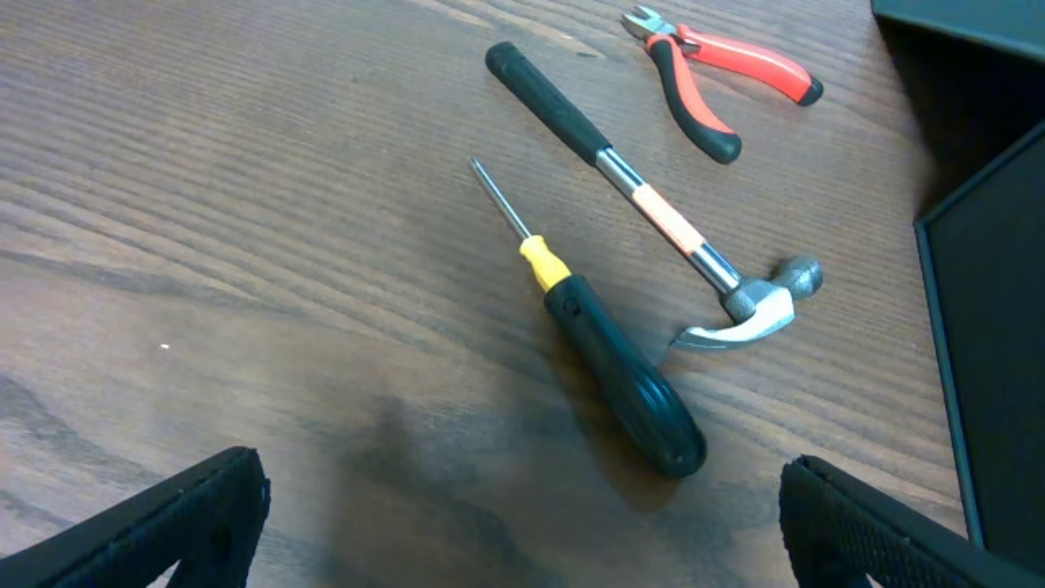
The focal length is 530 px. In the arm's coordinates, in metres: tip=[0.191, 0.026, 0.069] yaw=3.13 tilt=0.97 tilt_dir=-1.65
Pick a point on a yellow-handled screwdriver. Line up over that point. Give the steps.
Yellow-handled screwdriver: pixel (647, 407)
Going straight down, the gripper lands at: (496, 527)
Error right in the picture ≈ 0.047 m
Error up in the picture ≈ 0.035 m
Picture right, in the arm's axes = (cos(yaw), sin(yaw)) = (cos(3.13), sin(3.13)) = (-1.000, 0.012)
Picture up, in the arm's axes = (-sin(yaw), cos(yaw)) = (-0.012, -1.000)
Move = error right · picture right + error up · picture up = 0.047 · (-1.000, 0.012) + 0.035 · (-0.012, -1.000) = (-0.047, -0.034) m
New position = tip + move = (0.191, 0.026) + (-0.047, -0.034) = (0.144, -0.008) m
Distance to move = √((-0.047)² + (-0.034)²) = 0.058 m
Lined up already (within 0.02 m)? 0.058 ≥ 0.02, so no
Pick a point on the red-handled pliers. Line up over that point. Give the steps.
Red-handled pliers: pixel (673, 41)
Going straight down, the gripper lands at: (496, 527)
Error right in the picture ≈ 0.081 m
Error up in the picture ≈ 0.228 m
Picture right, in the arm's axes = (cos(yaw), sin(yaw)) = (cos(3.13), sin(3.13)) = (-1.000, 0.012)
Picture up, in the arm's axes = (-sin(yaw), cos(yaw)) = (-0.012, -1.000)
Move = error right · picture right + error up · picture up = 0.081 · (-1.000, 0.012) + 0.228 · (-0.012, -1.000) = (-0.084, -0.227) m
New position = tip + move = (0.191, 0.026) + (-0.084, -0.227) = (0.107, -0.201) m
Distance to move = √((-0.084)² + (-0.227)²) = 0.242 m
Lined up already (within 0.02 m)? 0.242 ≥ 0.02, so no
